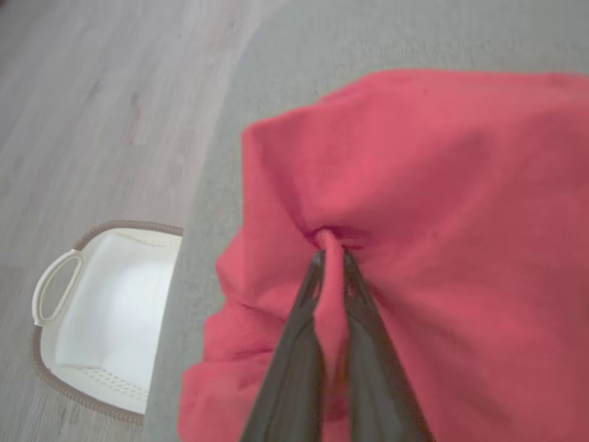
Work out how far pixel [8, 334] is from the camera's viewpoint. Give it in centimetres.

~67.0 cm.

what is distance of the white plastic basket located at [93, 318] to the camera
Give it in centimetres.

~49.1 cm.

Range to the pale wooden floor located at [63, 93] in centimetres?

~102.1 cm.

How far off is pixel [13, 289] from whoever took this picture in centimetres?

~72.2 cm.

Pick the nearer of pixel [99, 382] and pixel [213, 225].

Pixel [213, 225].

Hey, which is nearer the camera, pixel [89, 85] or pixel [13, 52]?

Pixel [89, 85].

From where this photo was taken, how far away is pixel [117, 22] in centimetres?

~112.8 cm.

Taking depth into account, what's the distance between the pale wooden floor located at [63, 93] and the white plastic basket located at [93, 318] in centimetres?

~87.1 cm.

